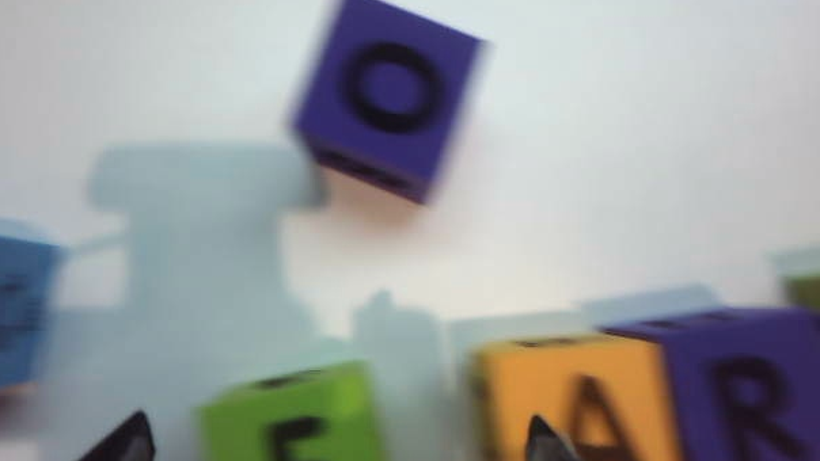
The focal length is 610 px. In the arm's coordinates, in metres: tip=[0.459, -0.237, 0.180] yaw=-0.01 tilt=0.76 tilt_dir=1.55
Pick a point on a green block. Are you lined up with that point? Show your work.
Green block: at (293, 448)
Going straight down, the gripper lands at: (359, 396)
Gap right in the picture ≈ -0.018 m
Gap up in the picture ≈ -0.014 m
Picture right, in the arm's axes = (cos(yaw), sin(yaw)) = (cos(-0.01), sin(-0.01)) = (1.000, -0.010)
Picture up, in the arm's axes = (-sin(yaw), cos(yaw)) = (0.010, 1.000)
Move = gap right · picture right + gap up · picture up = -0.018 · (1.000, -0.010) + (-0.014) · (0.010, 1.000) = (-0.018, -0.014) m
Goal = tip + move = (0.459, -0.237) + (-0.018, -0.014) = (0.441, -0.251) m
Length of the move = √((-0.018)² + (-0.014)²) = 0.023 m
Lined up (within 0.02 m)? 0.023 ≥ 0.02, so no
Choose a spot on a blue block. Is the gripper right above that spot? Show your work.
Blue block: at (3, 263)
Going straight down, the gripper lands at: (359, 396)
Gap right in the picture ≈ -0.124 m
Gap up in the picture ≈ 0.039 m
Picture right, in the arm's axes = (cos(yaw), sin(yaw)) = (cos(-0.01), sin(-0.01)) = (1.000, -0.010)
Picture up, in the arm's axes = (-sin(yaw), cos(yaw)) = (0.010, 1.000)
Move = gap right · picture right + gap up · picture up = -0.124 · (1.000, -0.010) + 0.039 · (0.010, 1.000) = (-0.124, 0.040) m
Goal = tip + move = (0.459, -0.237) + (-0.124, 0.040) = (0.335, -0.197) m
Length of the move = √((-0.124)² + 0.040²) = 0.130 m
Lined up (within 0.02 m)? 0.130 ≥ 0.02, so no
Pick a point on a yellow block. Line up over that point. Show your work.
Yellow block: at (598, 387)
Going straight down, the gripper lands at: (359, 396)
Gap right in the picture ≈ 0.069 m
Gap up in the picture ≈ 0.004 m
Picture right, in the arm's axes = (cos(yaw), sin(yaw)) = (cos(-0.01), sin(-0.01)) = (1.000, -0.010)
Picture up, in the arm's axes = (-sin(yaw), cos(yaw)) = (0.010, 1.000)
Move = gap right · picture right + gap up · picture up = 0.069 · (1.000, -0.010) + 0.004 · (0.010, 1.000) = (0.069, 0.003) m
Goal = tip + move = (0.459, -0.237) + (0.069, 0.003) = (0.528, -0.234) m
Length of the move = √(0.069² + 0.003²) = 0.069 m
Lined up already (within 0.02 m)? 0.069 ≥ 0.02, so no
